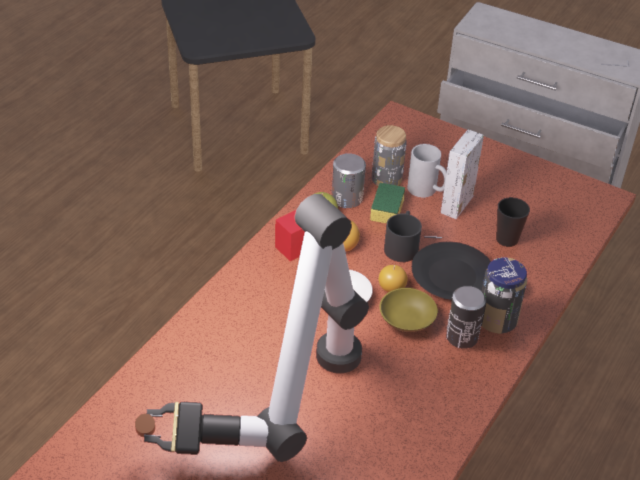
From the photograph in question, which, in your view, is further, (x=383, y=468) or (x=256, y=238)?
(x=256, y=238)

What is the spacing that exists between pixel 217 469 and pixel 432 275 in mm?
674

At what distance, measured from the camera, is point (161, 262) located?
11.299 feet

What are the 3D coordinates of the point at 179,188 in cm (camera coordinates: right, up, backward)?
(-47.1, 17.3, -370.9)

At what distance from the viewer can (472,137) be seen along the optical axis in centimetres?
247.9

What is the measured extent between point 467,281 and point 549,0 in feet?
8.71

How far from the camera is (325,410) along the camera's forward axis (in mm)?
2124

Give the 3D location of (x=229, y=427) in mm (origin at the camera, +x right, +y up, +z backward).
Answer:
(-159, -330, -1946)

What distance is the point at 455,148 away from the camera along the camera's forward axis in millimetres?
2447

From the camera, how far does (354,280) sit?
7.770 feet

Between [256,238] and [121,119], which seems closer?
[256,238]

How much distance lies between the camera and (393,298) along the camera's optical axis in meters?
2.33

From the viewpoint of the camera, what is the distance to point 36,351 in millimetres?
3156

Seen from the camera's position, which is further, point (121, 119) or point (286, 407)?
point (121, 119)

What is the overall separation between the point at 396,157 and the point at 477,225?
24.3 centimetres

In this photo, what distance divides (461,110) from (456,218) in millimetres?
907

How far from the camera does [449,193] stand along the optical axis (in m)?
2.51
